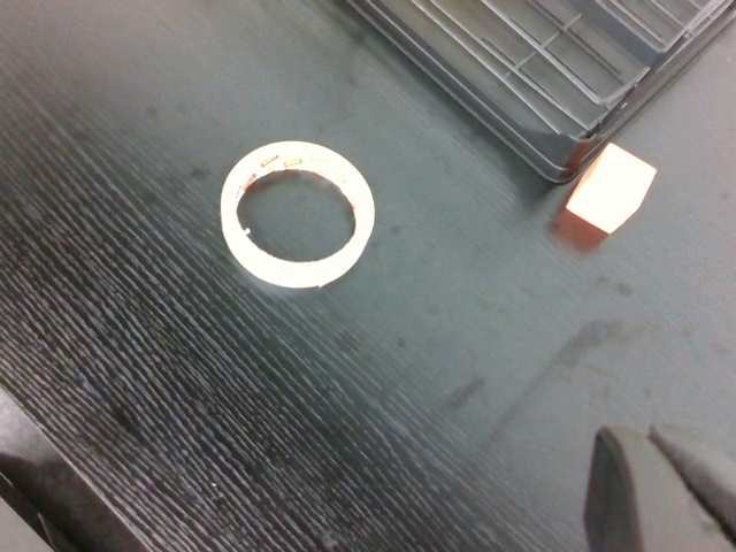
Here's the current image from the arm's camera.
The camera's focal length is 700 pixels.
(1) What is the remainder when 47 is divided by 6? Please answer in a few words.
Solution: The remainder is 5.
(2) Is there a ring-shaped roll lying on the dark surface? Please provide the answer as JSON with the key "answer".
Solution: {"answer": "yes"}
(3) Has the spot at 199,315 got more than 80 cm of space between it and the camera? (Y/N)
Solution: N
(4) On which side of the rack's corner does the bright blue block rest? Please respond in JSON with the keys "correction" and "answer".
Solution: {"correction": "The block is orange, not blue.", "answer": "It rests just to the right of the rack's nearest corner."}
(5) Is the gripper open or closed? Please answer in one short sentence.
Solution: The gripper appears to be closed or nearly closed, as its visible tips are close together.
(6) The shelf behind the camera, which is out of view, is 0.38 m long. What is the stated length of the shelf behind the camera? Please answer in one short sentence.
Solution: The shelf is 0.38 m long.
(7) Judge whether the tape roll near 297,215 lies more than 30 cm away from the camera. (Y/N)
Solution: Y
